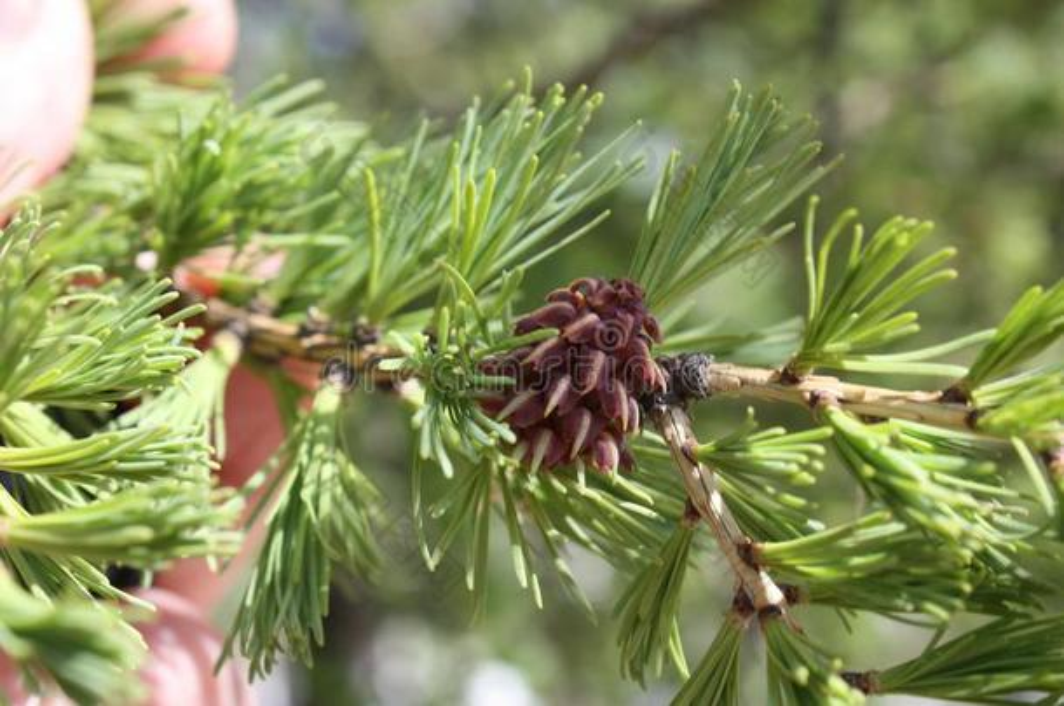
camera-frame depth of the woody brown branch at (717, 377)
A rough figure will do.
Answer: The depth is 18 cm.
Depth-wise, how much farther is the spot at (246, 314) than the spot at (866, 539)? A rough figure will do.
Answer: Just about 6 cm.
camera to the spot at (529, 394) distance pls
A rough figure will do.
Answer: The spot at (529, 394) sits about 17 cm away.
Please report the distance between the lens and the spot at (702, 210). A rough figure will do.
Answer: I'd say 18 cm.
